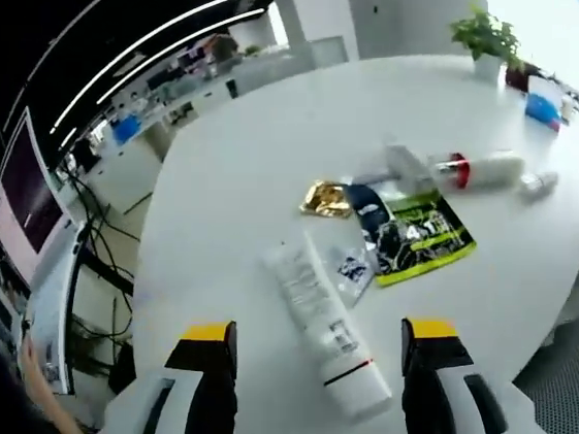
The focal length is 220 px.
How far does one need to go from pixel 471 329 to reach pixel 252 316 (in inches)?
8.26

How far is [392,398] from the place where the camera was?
0.368ft

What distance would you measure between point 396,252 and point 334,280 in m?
0.068

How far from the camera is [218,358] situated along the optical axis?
7.1 centimetres

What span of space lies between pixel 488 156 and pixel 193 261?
0.427 metres

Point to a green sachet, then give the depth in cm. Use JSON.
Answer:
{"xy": [426, 238], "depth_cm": 19.2}

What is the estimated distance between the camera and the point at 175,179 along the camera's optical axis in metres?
0.479

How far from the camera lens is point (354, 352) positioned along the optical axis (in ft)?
0.421

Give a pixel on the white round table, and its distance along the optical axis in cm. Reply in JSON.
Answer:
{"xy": [239, 139], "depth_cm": 49.6}

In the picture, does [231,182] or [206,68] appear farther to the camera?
[206,68]

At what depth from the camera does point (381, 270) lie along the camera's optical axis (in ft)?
0.619

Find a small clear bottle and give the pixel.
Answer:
[538, 184]

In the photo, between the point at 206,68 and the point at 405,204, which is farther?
the point at 206,68

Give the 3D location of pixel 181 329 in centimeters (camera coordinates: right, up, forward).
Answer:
(-13.4, -13.0, 21.3)

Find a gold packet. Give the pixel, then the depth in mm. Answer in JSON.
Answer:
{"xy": [324, 196], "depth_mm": 277}

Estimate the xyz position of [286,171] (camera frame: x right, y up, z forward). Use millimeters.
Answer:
(-5, 72, 344)

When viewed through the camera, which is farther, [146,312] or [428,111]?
[428,111]

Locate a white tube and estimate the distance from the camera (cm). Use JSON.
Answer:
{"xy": [320, 321], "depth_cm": 15.5}

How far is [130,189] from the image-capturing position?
207.8 cm

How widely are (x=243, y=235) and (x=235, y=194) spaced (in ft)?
0.307

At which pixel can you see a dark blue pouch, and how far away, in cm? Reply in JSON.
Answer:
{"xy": [367, 210], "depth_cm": 23.7}

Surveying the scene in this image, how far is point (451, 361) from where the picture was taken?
50 mm

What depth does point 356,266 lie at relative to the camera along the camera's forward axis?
0.659ft
